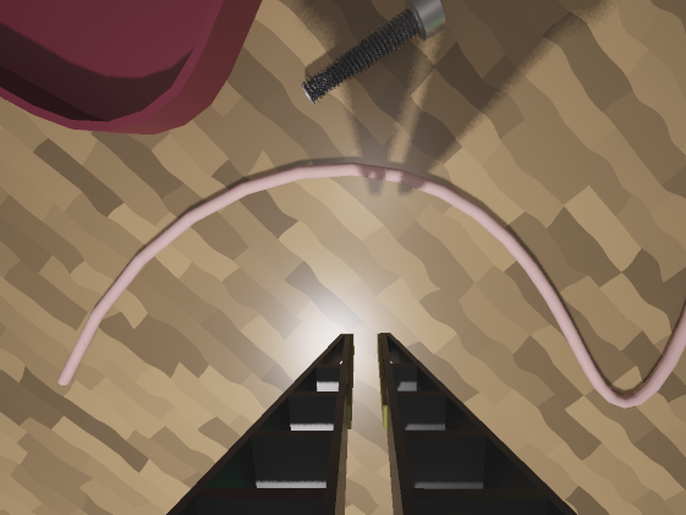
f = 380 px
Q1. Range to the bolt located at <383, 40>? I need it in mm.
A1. 159 millimetres

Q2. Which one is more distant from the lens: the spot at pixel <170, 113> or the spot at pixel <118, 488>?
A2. the spot at pixel <118, 488>

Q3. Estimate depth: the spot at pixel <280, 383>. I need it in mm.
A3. 223 millimetres

